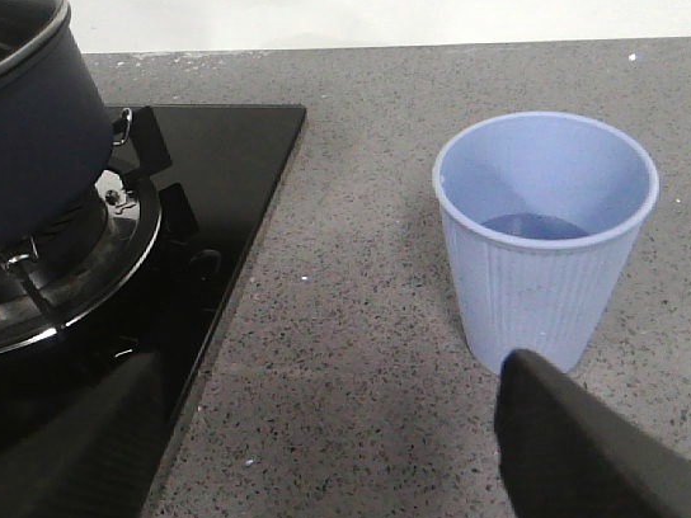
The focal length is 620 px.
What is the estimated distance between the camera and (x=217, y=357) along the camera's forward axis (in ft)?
1.09

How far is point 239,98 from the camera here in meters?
0.51

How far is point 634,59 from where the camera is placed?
0.48 meters

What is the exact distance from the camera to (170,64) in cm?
56.1

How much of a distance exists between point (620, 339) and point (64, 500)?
0.29 meters

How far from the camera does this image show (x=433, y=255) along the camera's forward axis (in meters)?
0.36

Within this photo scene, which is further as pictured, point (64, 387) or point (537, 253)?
point (64, 387)

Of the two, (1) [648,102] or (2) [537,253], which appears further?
(1) [648,102]

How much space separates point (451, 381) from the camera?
0.31 m

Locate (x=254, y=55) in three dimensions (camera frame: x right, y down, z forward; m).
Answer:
(-0.082, -0.183, 0.553)

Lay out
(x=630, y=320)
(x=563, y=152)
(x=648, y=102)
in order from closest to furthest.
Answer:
(x=563, y=152)
(x=630, y=320)
(x=648, y=102)

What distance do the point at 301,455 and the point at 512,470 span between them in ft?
0.63

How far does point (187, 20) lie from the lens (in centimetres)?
54.8

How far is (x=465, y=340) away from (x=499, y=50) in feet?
0.95

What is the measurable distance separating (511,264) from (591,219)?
7.0 centimetres

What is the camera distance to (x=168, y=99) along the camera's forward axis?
52.0 centimetres

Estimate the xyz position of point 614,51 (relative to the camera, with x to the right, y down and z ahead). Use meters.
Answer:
(0.208, -0.161, 0.487)

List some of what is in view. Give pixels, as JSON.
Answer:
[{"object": "pale blue ribbed cup", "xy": [545, 235]}]
